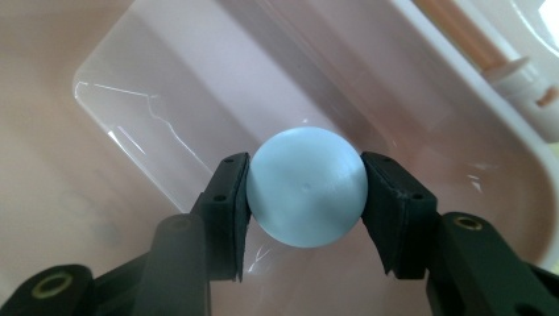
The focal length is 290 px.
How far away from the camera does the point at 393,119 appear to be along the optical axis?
0.614 ft

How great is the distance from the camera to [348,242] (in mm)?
208

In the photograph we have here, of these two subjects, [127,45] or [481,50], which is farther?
[127,45]

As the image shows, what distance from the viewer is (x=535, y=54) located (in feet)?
0.579

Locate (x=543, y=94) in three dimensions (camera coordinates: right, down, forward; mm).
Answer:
(58, -14, 63)

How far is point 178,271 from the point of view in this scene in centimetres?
5.5

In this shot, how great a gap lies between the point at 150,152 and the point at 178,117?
33 mm

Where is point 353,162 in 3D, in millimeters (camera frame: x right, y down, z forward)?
(24, 2, 90)

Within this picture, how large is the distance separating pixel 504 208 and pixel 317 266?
0.514 feet

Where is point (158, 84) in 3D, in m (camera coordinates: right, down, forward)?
(-0.085, -0.051, 0.201)

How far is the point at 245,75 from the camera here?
7.64 inches

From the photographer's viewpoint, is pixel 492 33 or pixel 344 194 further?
pixel 344 194

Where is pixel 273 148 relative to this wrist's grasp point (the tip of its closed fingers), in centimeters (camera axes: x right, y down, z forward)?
(-1.1, -1.0, -2.1)

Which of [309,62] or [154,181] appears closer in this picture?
[309,62]

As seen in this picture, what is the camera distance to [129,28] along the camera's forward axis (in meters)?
0.197

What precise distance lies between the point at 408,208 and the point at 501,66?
4.1cm

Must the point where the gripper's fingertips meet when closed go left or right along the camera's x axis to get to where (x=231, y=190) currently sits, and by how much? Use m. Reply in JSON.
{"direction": "left", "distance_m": 0.022}

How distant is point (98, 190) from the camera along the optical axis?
6.74 inches

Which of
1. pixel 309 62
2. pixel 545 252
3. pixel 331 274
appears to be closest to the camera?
pixel 545 252

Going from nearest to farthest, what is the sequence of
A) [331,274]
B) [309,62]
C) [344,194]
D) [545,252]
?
[545,252] < [344,194] < [309,62] < [331,274]

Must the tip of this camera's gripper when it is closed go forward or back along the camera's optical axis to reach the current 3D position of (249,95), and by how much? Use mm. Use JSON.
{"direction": "forward", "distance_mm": 83}

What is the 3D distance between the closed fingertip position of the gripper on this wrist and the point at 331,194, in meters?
0.025

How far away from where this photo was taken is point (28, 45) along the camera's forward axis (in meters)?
0.167

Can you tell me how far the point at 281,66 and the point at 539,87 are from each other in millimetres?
147

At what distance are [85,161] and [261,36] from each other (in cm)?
13.8

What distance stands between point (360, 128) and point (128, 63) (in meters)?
0.167

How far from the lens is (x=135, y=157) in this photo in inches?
8.29
